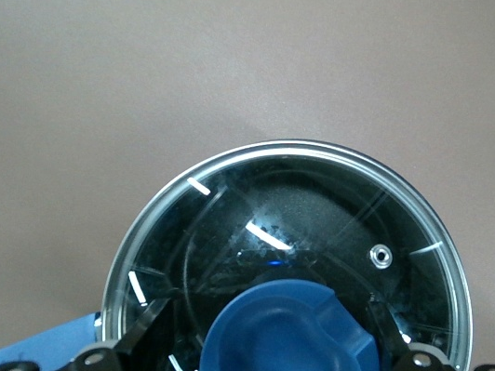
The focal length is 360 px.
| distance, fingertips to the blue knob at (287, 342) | 4cm |
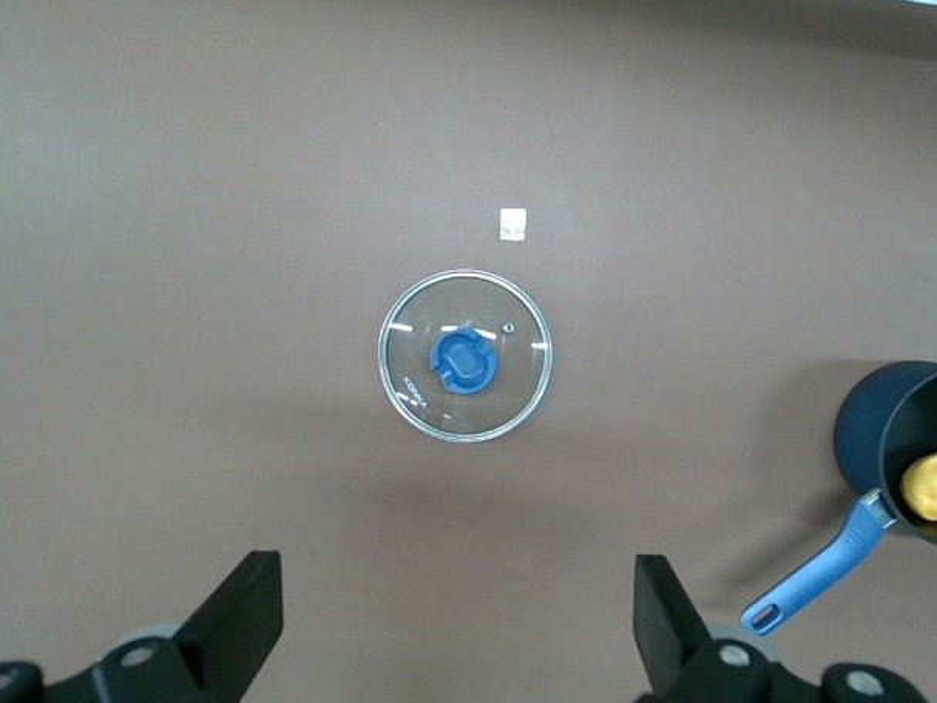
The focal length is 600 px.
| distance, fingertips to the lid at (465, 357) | 39cm |
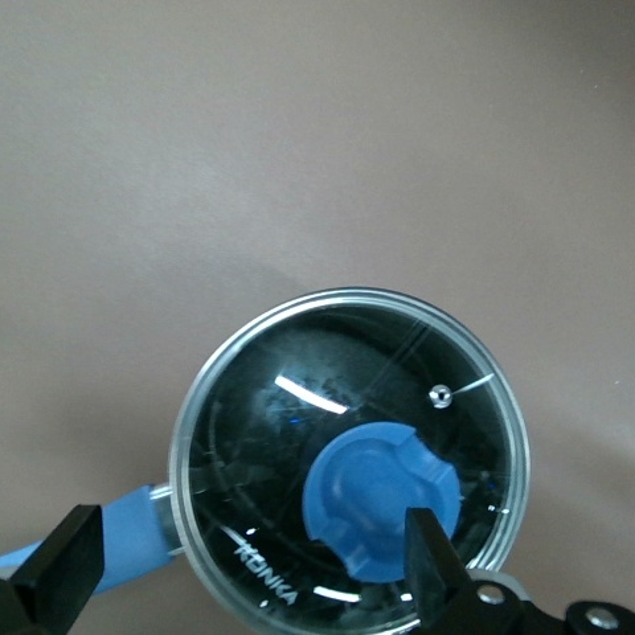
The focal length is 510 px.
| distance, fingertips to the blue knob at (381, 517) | 5cm |
